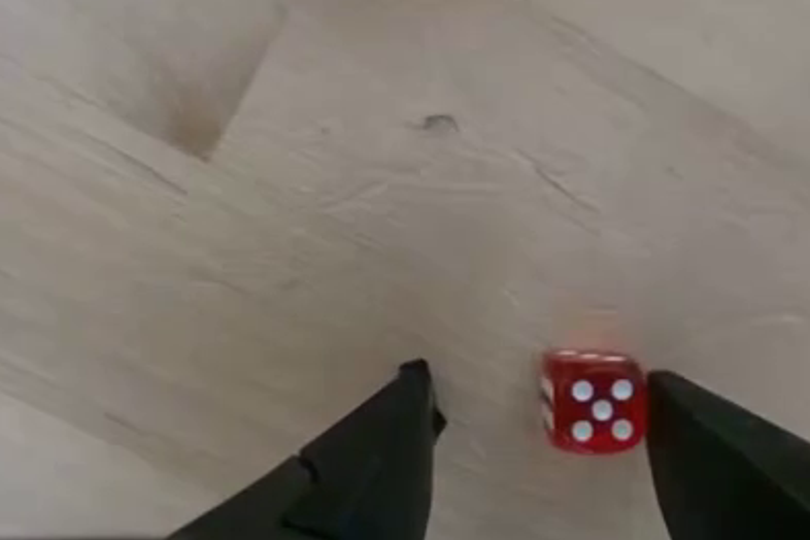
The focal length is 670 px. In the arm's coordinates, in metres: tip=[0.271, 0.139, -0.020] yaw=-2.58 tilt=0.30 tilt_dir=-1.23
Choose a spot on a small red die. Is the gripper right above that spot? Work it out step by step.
Small red die: pixel (594, 390)
Spot straight below the gripper: (549, 397)
Error right in the picture ≈ 0.005 m
Error up in the picture ≈ 0.003 m
Picture right, in the arm's axes = (cos(yaw), sin(yaw)) = (cos(-2.58), sin(-2.58)) = (-0.846, -0.533)
Picture up, in the arm's axes = (-sin(yaw), cos(yaw)) = (0.533, -0.846)
Move = error right * picture right + error up * picture up = 0.005 * (-0.846, -0.533) + 0.003 * (0.533, -0.846) = (-0.003, -0.005) m
New position = tip + move = (0.271, 0.139) + (-0.003, -0.005) = (0.268, 0.134) m
Distance to move = sqrt((-0.003)^2 + (-0.005)^2) = 0.006 m
Lined up (within 0.02 m)? 0.006 < 0.02, so yes
